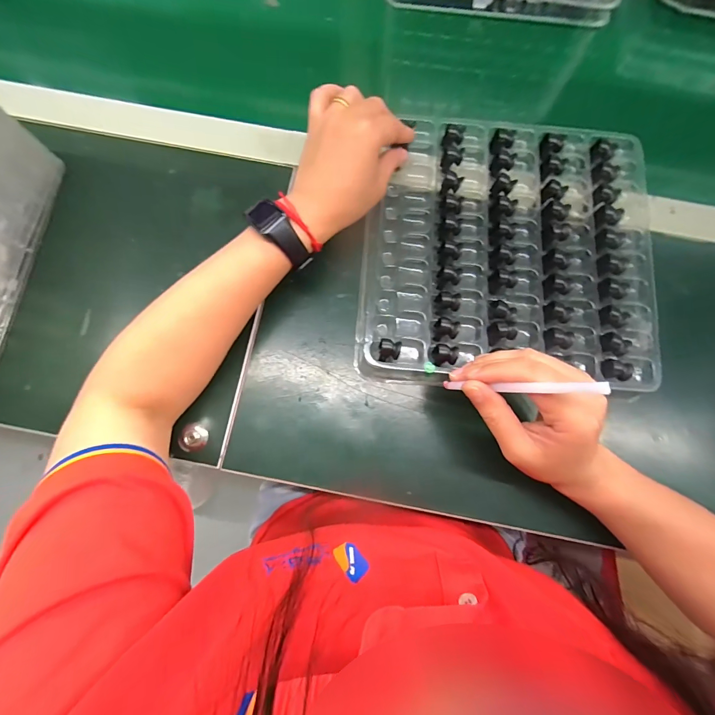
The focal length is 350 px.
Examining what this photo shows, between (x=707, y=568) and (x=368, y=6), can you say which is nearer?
(x=707, y=568)

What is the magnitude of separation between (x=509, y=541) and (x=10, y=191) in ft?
1.90

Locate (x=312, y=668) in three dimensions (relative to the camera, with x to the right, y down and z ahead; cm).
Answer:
(-1.9, 12.6, 14.4)

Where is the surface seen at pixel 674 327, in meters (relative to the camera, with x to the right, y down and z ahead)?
(0.410, -0.038, 0.459)

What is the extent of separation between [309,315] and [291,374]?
0.06 metres

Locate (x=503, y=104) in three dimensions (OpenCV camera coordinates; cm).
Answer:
(22.2, -38.6, 54.1)

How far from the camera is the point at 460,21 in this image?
432 mm

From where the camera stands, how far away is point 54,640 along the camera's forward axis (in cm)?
14.1

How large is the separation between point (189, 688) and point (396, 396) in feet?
0.74

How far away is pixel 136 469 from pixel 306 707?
0.15m

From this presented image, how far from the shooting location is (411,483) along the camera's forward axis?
0.31 m

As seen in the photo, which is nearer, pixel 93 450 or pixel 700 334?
pixel 93 450

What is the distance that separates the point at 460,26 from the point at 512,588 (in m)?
0.60

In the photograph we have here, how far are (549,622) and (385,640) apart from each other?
0.12 metres

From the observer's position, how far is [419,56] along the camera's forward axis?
48.0 centimetres

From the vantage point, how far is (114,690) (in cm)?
13.2

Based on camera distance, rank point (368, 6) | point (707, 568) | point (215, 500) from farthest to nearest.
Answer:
point (215, 500)
point (368, 6)
point (707, 568)

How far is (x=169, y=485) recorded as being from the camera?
0.726 feet

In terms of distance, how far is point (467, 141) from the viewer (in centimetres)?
34.2

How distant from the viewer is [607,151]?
344 millimetres

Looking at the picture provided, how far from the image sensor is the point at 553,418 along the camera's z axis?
0.717 feet

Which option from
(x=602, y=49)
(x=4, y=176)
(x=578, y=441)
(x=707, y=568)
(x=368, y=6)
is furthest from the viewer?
(x=368, y=6)
